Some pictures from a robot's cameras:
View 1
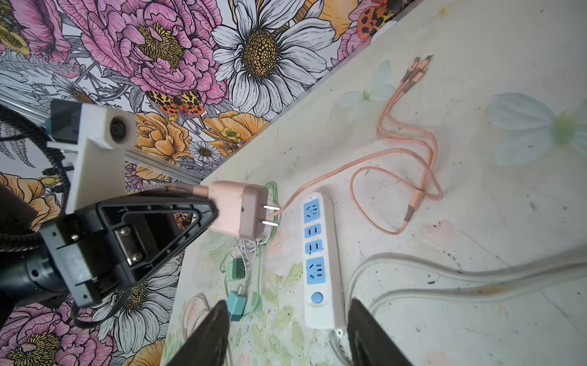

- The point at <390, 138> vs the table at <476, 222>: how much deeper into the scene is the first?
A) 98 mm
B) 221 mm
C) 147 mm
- A
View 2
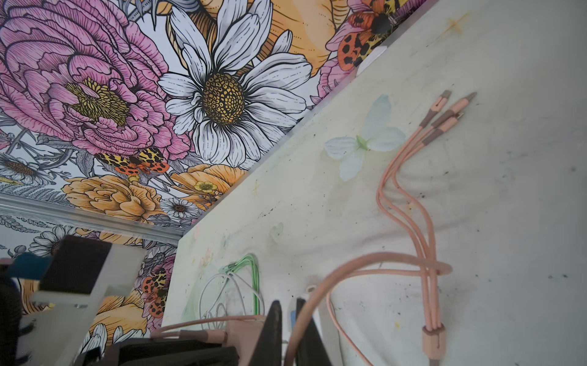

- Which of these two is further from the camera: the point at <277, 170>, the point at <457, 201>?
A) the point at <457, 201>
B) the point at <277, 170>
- B
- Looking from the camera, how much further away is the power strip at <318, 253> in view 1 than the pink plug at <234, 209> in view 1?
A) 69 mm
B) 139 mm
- B
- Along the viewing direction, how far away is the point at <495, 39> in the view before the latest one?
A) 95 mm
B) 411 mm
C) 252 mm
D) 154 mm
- C
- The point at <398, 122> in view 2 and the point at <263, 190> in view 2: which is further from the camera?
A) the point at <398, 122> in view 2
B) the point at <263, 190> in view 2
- B
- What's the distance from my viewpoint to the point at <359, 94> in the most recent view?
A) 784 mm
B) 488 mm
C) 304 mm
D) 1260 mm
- C
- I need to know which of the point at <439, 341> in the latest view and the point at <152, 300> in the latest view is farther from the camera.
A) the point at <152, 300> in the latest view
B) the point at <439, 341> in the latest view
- A
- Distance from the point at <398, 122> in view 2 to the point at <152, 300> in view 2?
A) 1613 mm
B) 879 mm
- B
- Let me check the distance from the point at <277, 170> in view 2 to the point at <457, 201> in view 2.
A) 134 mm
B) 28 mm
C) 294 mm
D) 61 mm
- C
